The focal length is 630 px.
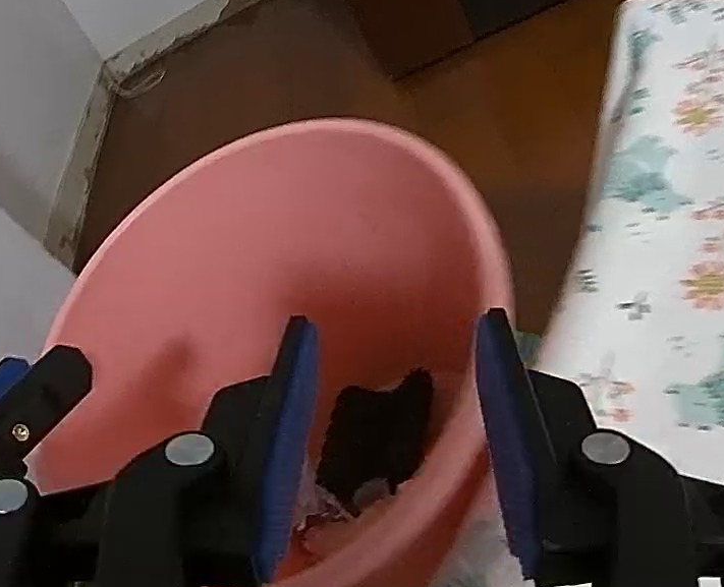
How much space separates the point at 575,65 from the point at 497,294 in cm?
93.8

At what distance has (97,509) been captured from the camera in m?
0.08

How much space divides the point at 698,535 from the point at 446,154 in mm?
985

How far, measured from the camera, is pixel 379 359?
42.6cm

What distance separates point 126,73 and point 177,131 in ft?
1.72

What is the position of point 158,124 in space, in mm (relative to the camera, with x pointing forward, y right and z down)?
(1514, -529, -417)

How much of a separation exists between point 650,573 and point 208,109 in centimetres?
151.1

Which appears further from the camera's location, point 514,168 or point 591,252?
point 514,168

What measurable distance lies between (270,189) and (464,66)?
2.984 ft

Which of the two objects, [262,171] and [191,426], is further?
[191,426]

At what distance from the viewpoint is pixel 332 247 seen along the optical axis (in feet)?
1.14

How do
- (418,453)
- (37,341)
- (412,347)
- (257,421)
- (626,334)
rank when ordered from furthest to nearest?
1. (37,341)
2. (412,347)
3. (418,453)
4. (626,334)
5. (257,421)

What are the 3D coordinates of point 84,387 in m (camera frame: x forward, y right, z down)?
(0.193, -0.091, 0.034)

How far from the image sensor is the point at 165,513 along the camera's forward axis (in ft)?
0.23

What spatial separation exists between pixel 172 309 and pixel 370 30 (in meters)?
0.87

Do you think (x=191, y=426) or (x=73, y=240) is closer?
(x=191, y=426)

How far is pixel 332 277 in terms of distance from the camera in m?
0.36

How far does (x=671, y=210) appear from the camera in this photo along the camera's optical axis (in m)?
0.22

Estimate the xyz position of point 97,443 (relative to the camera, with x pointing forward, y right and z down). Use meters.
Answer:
(0.287, -0.130, 0.079)

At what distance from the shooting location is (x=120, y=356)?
1.039ft

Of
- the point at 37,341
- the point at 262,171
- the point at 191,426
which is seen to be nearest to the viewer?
the point at 262,171

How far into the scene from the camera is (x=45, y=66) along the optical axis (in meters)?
1.46

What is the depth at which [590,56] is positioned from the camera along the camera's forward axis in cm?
98.4
